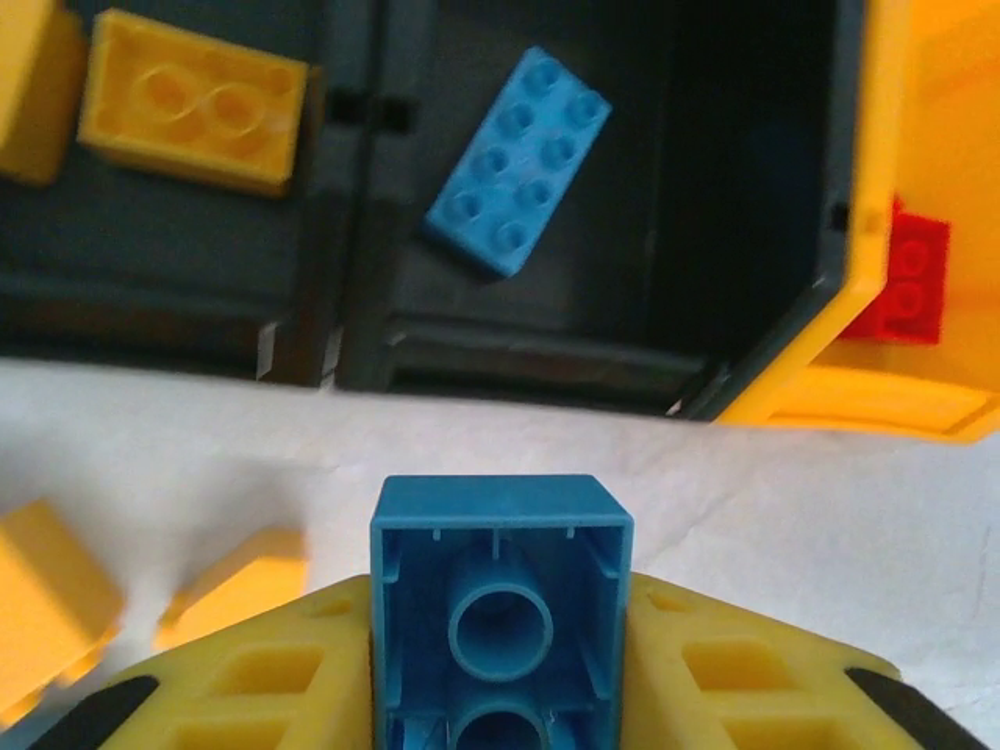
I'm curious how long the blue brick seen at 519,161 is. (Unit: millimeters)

66 mm

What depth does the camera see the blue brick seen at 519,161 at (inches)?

7.3 in

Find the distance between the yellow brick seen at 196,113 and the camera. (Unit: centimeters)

15.7 cm

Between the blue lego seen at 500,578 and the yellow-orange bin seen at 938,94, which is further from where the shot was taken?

The yellow-orange bin

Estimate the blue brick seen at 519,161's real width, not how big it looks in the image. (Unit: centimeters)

3.2 cm

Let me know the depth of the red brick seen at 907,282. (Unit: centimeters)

23.1 cm

